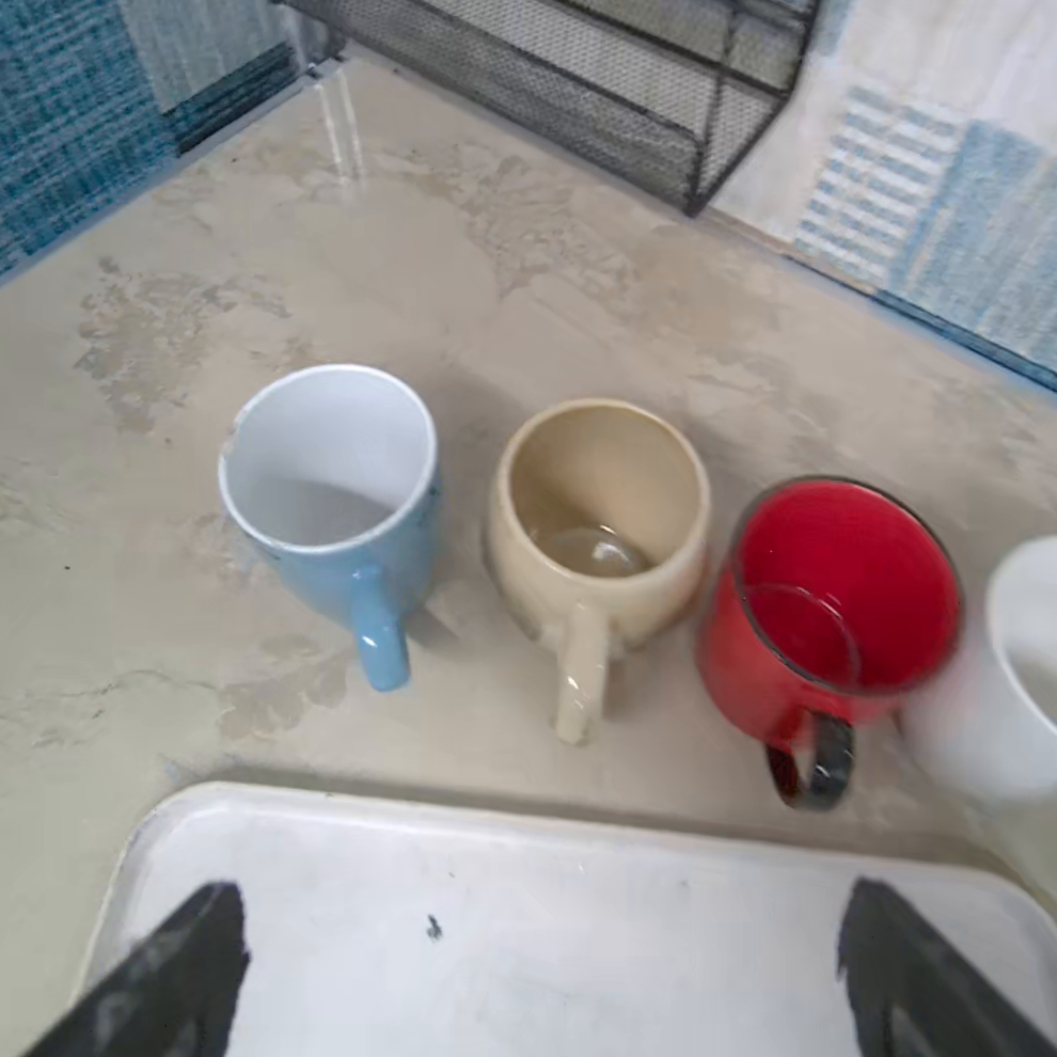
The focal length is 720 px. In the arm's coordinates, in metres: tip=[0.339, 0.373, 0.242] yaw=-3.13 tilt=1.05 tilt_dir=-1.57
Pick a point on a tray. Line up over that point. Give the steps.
Tray: pixel (532, 993)
Where the gripper would land: (522, 1004)
Gap right in the image ≈ 0.004 m
Gap up in the image ≈ 0.004 m
Image right, in the arm's axes = (cos(yaw), sin(yaw)) = (cos(-3.13), sin(-3.13)) = (-1.000, -0.012)
Image up, in the arm's axes = (-sin(yaw), cos(yaw)) = (0.012, -1.000)
Move = gap right × image right + gap up × image up = 0.004 × (-1.000, -0.012) + 0.004 × (0.012, -1.000) = (-0.004, -0.004) m
Target = tip + move = (0.339, 0.373) + (-0.004, -0.004) = (0.335, 0.369) m
Length of the move = √((-0.004)² + (-0.004)²) = 0.006 m
Already lined up (within 0.02 m)? 0.006 < 0.02, so yes
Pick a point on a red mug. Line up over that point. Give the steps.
Red mug: pixel (831, 624)
Where the gripper would land: (522, 1004)
Gap right in the image ≈ 0.149 m
Gap up in the image ≈ 0.147 m
Image right, in the arm's axes = (cos(yaw), sin(yaw)) = (cos(-3.13), sin(-3.13)) = (-1.000, -0.012)
Image up, in the arm's axes = (-sin(yaw), cos(yaw)) = (0.012, -1.000)
Move = gap right × image right + gap up × image up = 0.149 × (-1.000, -0.012) + 0.147 × (0.012, -1.000) = (-0.147, -0.149) m
Target = tip + move = (0.339, 0.373) + (-0.147, -0.149) = (0.192, 0.224) m
Length of the move = √((-0.147)² + (-0.149)²) = 0.209 m
Already lined up (within 0.02 m)? 0.209 ≥ 0.02, so no
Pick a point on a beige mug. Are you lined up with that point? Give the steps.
Beige mug: pixel (596, 507)
Where the gripper would land: (522, 1004)
Gap right in the image ≈ 0.034 m
Gap up in the image ≈ 0.200 m
Image right, in the arm's axes = (cos(yaw), sin(yaw)) = (cos(-3.13), sin(-3.13)) = (-1.000, -0.012)
Image up, in the arm's axes = (-sin(yaw), cos(yaw)) = (0.012, -1.000)
Move = gap right × image right + gap up × image up = 0.034 × (-1.000, -0.012) + 0.200 × (0.012, -1.000) = (-0.032, -0.200) m
Target = tip + move = (0.339, 0.373) + (-0.032, -0.200) = (0.307, 0.173) m
Length of the move = √((-0.032)² + (-0.200)²) = 0.203 m
Lined up (within 0.02 m)? 0.203 ≥ 0.02, so no
